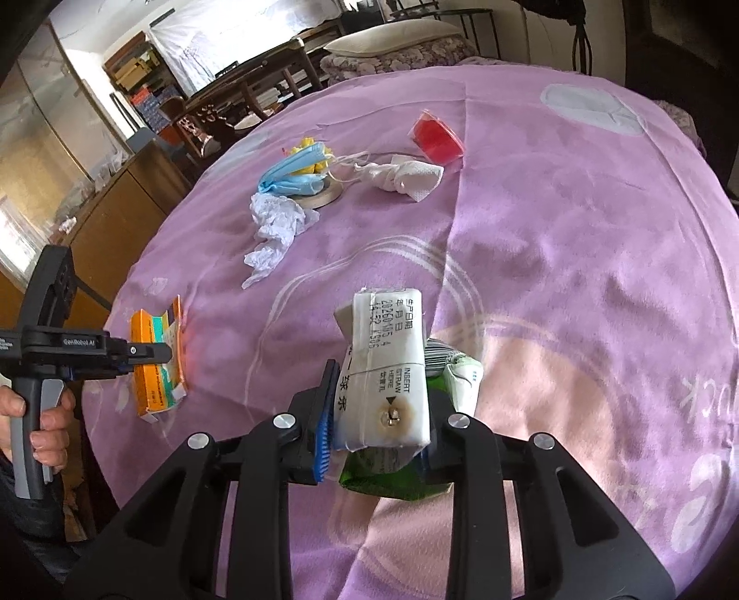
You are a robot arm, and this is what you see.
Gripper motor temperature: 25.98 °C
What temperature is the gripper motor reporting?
The gripper motor is reporting 25.98 °C.
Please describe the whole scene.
A purple cloth with pale printed patterns covers a broad surface in a cluttered room, and items such as a blue mask, crumpled white material, a red object and an orange box lie on it. A black gripper in front holds a drink carton, while a hand on the left holds another black device near the orange box. Wooden furniture and a pillow can be seen in the background.
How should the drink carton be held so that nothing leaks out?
Grip it gently by the sides and avoid squeezing, since any leftover liquid could come out of the straw hole.
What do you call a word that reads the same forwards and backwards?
A palindrome
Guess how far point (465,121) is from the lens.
approximately 25.8 cm
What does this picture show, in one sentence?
A black gripper holds a white drink carton above a surface covered in purple fabric, with several pieces of litter scattered around.
